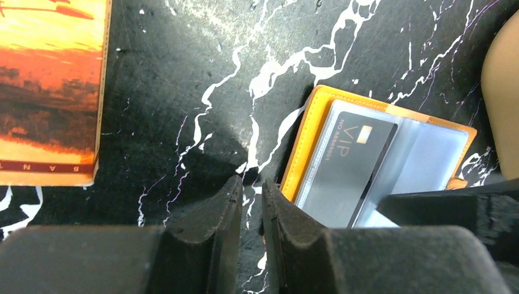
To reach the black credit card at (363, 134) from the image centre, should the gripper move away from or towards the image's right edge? Towards
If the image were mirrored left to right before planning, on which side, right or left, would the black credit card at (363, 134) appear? Left
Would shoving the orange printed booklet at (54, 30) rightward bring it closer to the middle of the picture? Yes
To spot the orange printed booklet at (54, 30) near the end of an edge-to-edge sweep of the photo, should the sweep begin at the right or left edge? Right
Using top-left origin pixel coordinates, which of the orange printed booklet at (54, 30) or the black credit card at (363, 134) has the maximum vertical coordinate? The black credit card
